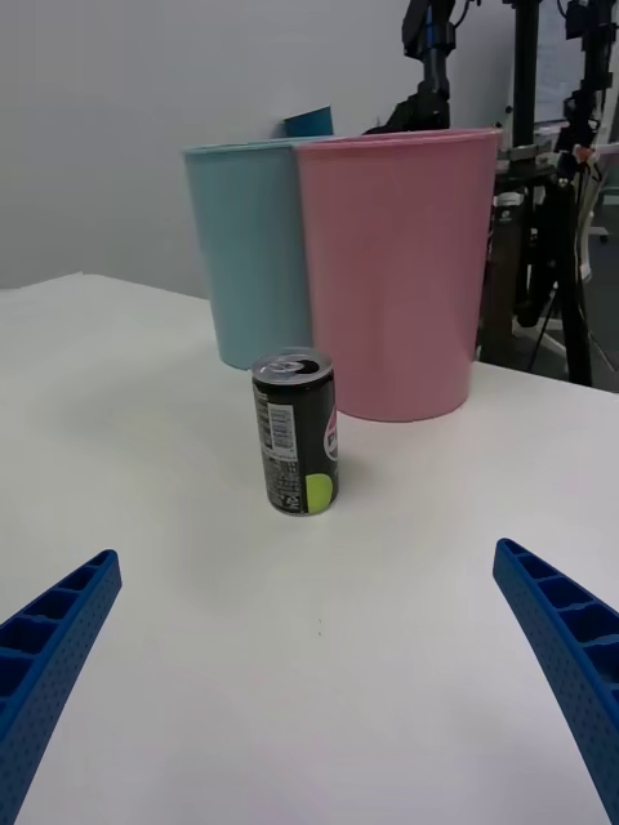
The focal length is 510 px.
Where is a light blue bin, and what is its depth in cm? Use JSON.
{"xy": [248, 215], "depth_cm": 46.8}
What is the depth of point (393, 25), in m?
2.300
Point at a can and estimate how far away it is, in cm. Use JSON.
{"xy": [295, 400], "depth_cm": 30.4}
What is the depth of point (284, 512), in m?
0.351
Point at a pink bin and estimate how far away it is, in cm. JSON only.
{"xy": [396, 253], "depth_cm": 37.1}
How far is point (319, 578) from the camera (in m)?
0.300
